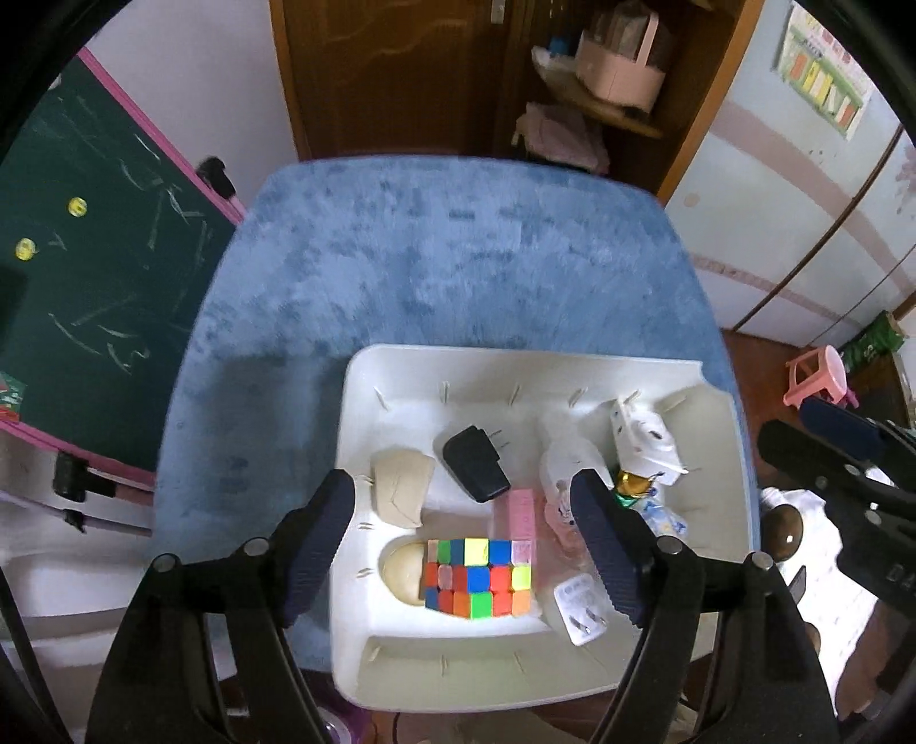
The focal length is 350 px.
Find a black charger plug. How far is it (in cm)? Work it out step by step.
Location: (476, 460)
Endpoints: (456, 434), (494, 499)
Size in the image = √((494 − 456)² + (499 − 434)²) = 75 px
Actual size ≈ 5.8 cm
Distance from the camera = focal length × actual size ÷ size in the image = 350 × 5.8 ÷ 75 = 27.1 cm
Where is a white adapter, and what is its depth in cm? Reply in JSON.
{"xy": [582, 609], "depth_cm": 19.4}
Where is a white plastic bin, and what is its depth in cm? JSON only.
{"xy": [358, 395], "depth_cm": 23.6}
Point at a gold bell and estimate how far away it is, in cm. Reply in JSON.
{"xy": [632, 483], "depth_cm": 24.8}
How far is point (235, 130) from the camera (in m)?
0.708
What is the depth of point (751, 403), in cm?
108.3
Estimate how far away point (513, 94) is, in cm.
93.9
